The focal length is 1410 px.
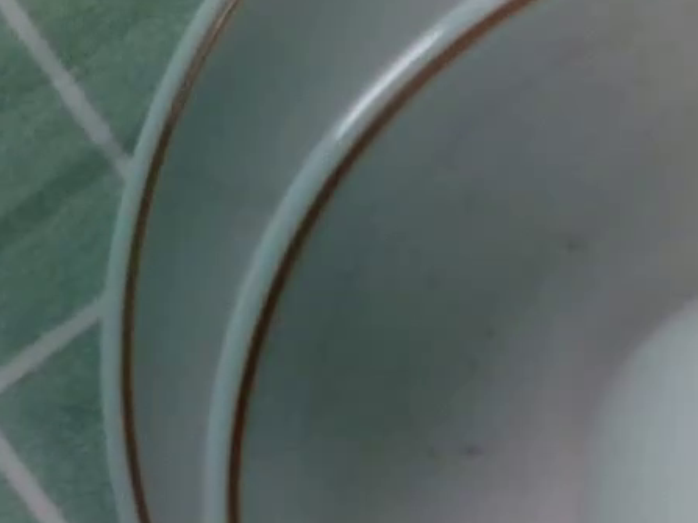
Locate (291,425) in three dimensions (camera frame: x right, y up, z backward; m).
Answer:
(-0.008, -0.023, -0.194)

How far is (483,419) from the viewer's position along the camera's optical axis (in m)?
0.196

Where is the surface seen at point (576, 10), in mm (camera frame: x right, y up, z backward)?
(28, 32, -186)

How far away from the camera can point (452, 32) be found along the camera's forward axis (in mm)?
186

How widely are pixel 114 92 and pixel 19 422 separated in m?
0.050

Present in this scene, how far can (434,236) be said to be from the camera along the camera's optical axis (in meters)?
0.191

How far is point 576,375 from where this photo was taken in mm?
196

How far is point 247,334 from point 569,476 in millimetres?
47

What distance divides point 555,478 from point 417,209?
41 mm

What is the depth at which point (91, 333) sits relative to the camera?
0.662ft

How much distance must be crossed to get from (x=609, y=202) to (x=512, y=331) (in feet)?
0.069

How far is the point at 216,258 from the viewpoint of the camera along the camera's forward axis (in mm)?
190

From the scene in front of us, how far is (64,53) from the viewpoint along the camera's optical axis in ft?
0.649

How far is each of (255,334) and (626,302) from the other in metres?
0.049

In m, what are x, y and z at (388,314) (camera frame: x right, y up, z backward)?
(0.005, -0.007, -0.193)

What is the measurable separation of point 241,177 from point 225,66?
15 mm

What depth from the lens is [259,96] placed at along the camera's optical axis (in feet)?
0.612

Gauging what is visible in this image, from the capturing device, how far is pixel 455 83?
188mm
